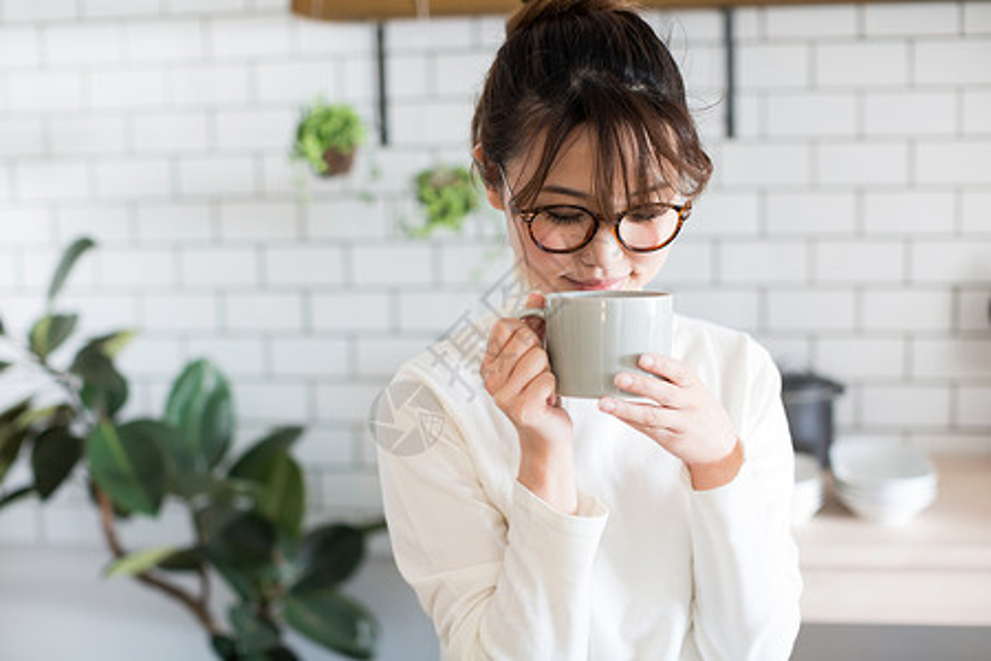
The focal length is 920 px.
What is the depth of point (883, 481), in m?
1.602
